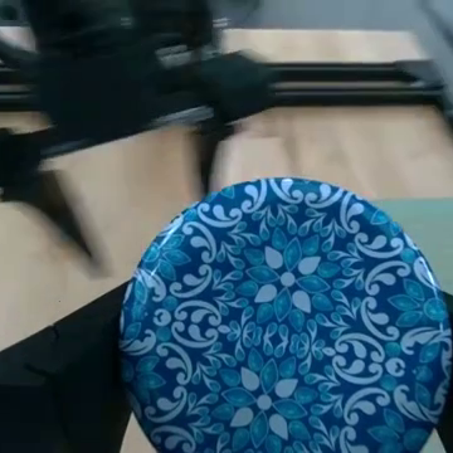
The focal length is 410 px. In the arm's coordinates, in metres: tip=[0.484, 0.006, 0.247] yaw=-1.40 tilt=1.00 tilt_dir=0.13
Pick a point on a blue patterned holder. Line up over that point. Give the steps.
Blue patterned holder: at (286, 316)
Spot straight below the gripper: (279, 293)
Offset right in the picture ≈ -0.004 m
Offset up in the picture ≈ -0.018 m
Picture right, in the arm's axes = (cos(yaw), sin(yaw)) = (cos(-1.40), sin(-1.40)) = (0.170, -0.985)
Picture up, in the arm's axes = (-sin(yaw), cos(yaw)) = (0.985, 0.170)
Move = offset right * picture right + offset up * picture up = -0.004 * (0.170, -0.985) + (-0.018) * (0.985, 0.170) = (-0.018, 0.001) m
Goal = tip + move = (0.484, 0.006) + (-0.018, 0.001) = (0.466, 0.007) m
Length of the move = sqrt((-0.018)^2 + 0.001^2) = 0.018 m
Lined up already (within 0.02 m)? 0.018 < 0.02, so yes
